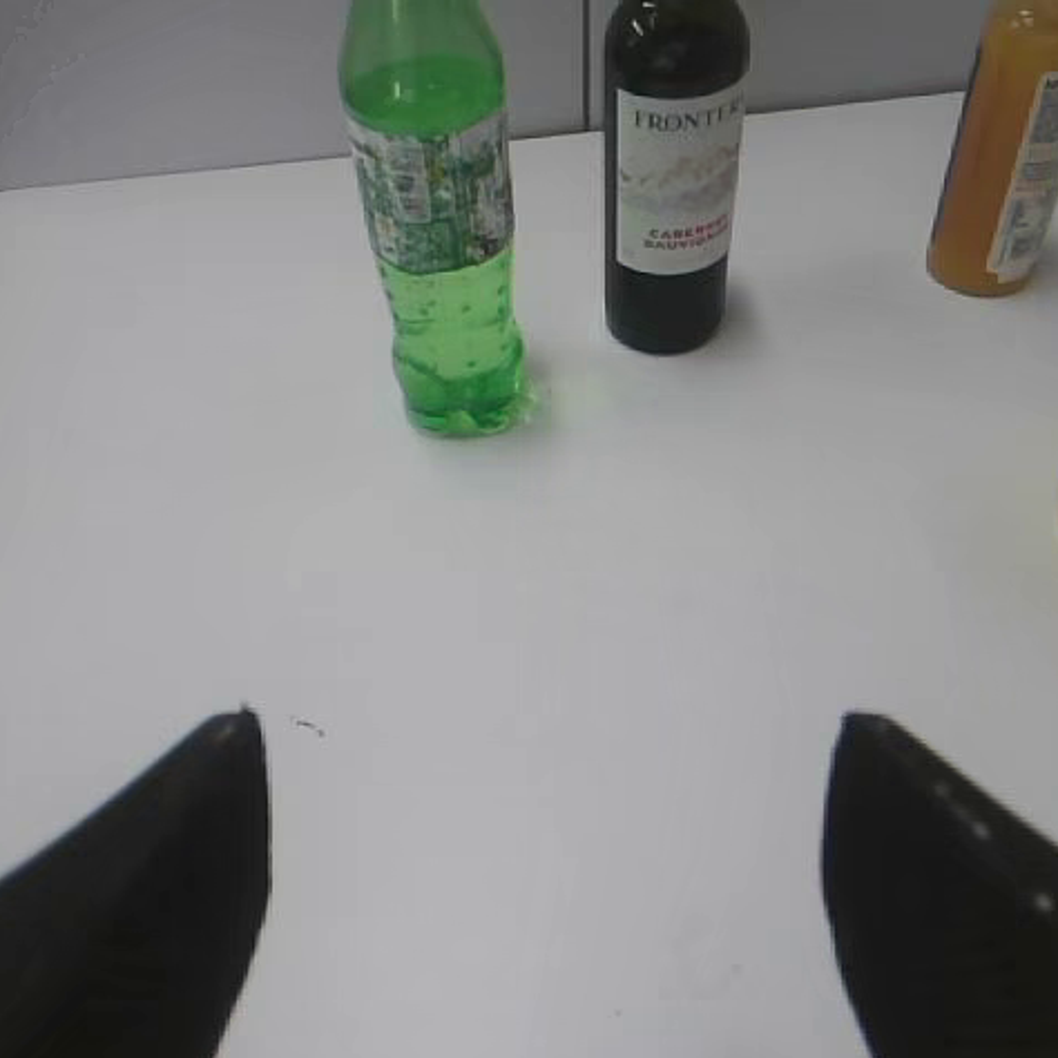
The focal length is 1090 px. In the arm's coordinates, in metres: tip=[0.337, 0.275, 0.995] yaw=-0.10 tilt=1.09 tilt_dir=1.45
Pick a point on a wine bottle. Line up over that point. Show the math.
Wine bottle: at (672, 172)
Where the gripper would land: below the picture
Gap right in the picture: about 0.063 m
Gap up in the picture: about 0.355 m
Picture right, in the arm's axes = (cos(yaw), sin(yaw)) = (cos(-0.10), sin(-0.10)) = (0.995, -0.100)
Picture up, in the arm's axes = (-sin(yaw), cos(yaw)) = (0.100, 0.995)
Move = gap right * picture right + gap up * picture up = 0.063 * (0.995, -0.100) + 0.355 * (0.100, 0.995) = (0.098, 0.347) m
New position = tip + move = (0.337, 0.275) + (0.098, 0.347) = (0.435, 0.622) m
Distance to move = sqrt(0.098^2 + 0.347^2) = 0.361 m
Lined up before the move (within 0.02 m)? 0.361 >= 0.02, so no
